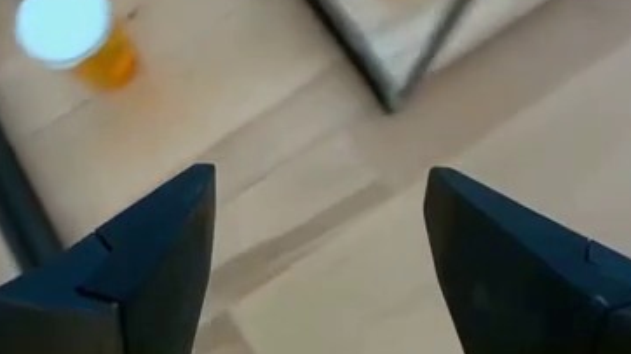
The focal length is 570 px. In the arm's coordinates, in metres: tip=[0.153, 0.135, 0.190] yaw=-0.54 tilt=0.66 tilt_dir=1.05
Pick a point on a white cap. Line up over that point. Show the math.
White cap: at (67, 21)
Where the gripper would land: (298, 249)
Offset right in the picture ~ -0.111 m
Offset up in the picture ~ 0.101 m
Picture right, in the arm's axes = (cos(yaw), sin(yaw)) = (cos(-0.54), sin(-0.54)) = (0.858, -0.514)
Picture up, in the arm's axes = (-sin(yaw), cos(yaw)) = (0.514, 0.858)
Move = offset right * picture right + offset up * picture up = -0.111 * (0.858, -0.514) + 0.101 * (0.514, 0.858) = (-0.043, 0.144) m
Goal = tip + move = (0.153, 0.135) + (-0.043, 0.144) = (0.110, 0.279) m
Length of the move = sqrt((-0.043)**2 + 0.144**2) = 0.150 m
Already lined up (within 0.02 m)? 0.150 >= 0.02, so no
